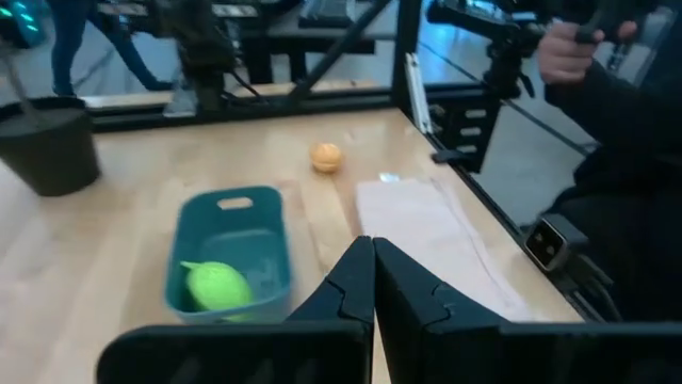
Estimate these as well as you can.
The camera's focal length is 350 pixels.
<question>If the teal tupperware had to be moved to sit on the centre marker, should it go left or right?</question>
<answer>right</answer>
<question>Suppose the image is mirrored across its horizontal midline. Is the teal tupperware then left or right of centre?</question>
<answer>left</answer>
